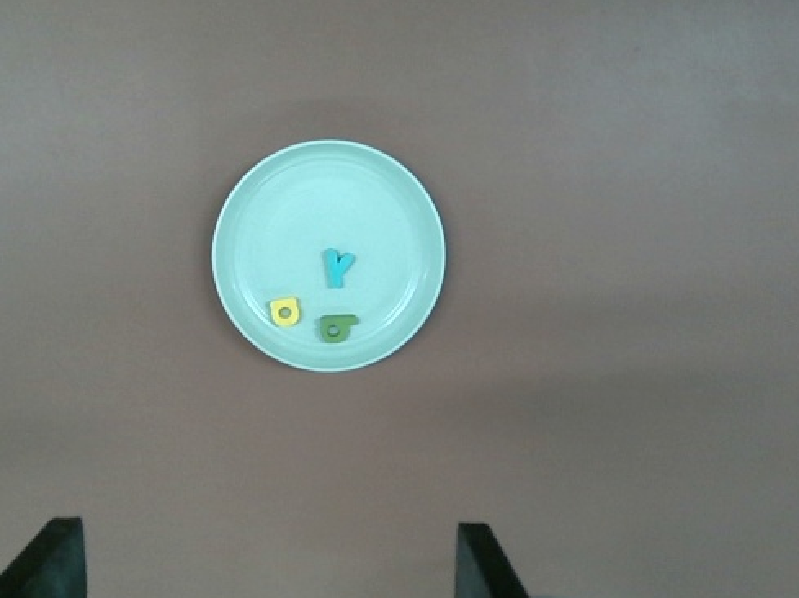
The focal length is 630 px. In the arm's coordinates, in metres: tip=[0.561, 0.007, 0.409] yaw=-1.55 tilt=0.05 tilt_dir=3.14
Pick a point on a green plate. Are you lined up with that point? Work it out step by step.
Green plate: at (265, 208)
Where the gripper would land: (301, 299)
Gap right in the picture ≈ -0.029 m
Gap up in the picture ≈ 0.081 m
Picture right, in the arm's axes = (cos(yaw), sin(yaw)) = (cos(-1.55), sin(-1.55)) = (0.021, -1.000)
Picture up, in the arm's axes = (-sin(yaw), cos(yaw)) = (1.000, 0.021)
Move = gap right × picture right + gap up × picture up = -0.029 × (0.021, -1.000) + 0.081 × (1.000, 0.021) = (0.080, 0.031) m
Target = tip + move = (0.561, 0.007) + (0.080, 0.031) = (0.641, 0.038) m
Distance to move = √(0.080² + 0.031²) = 0.086 m
Lined up (within 0.02 m)? 0.086 ≥ 0.02, so no
